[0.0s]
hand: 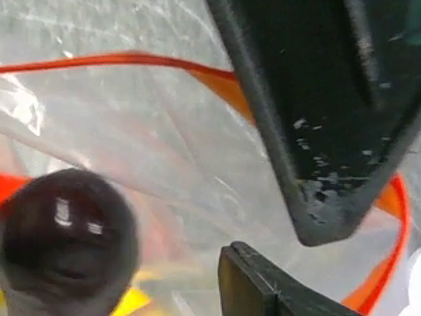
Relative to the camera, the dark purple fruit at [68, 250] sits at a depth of 160 mm.
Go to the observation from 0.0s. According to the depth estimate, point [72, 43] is 438 mm from the camera.
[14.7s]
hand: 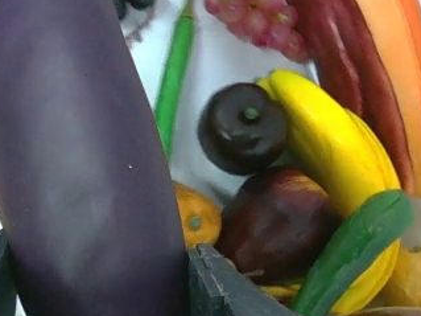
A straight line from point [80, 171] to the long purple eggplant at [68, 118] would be 12 mm long.
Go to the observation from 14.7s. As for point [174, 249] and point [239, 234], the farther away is point [239, 234].
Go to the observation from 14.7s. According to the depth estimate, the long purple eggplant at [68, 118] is 124 mm from the camera.
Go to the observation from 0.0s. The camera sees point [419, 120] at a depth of 123 mm.
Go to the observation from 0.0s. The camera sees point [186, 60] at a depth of 504 mm.
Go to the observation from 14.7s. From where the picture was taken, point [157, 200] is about 129 mm away.
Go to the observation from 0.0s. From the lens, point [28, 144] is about 395 mm away.
